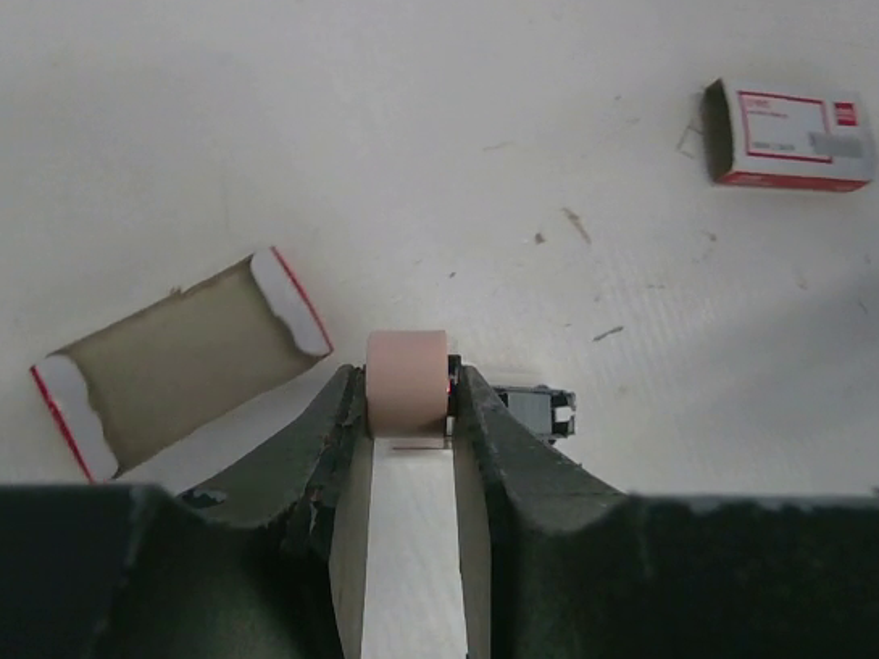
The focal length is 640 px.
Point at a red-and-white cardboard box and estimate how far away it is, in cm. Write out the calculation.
Location: (770, 136)
Edge pixels: (705, 130), (873, 141)
Apparent span = √((873 − 705)² + (141 − 130)²) = 168 px
Real span ≈ 6.8 cm
Distance = focal length × real span ÷ apparent span = 640 × 6.8 ÷ 168 = 25.9 cm
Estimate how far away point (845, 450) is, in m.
0.24
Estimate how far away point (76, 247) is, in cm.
18.7
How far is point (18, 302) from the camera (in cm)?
18.1
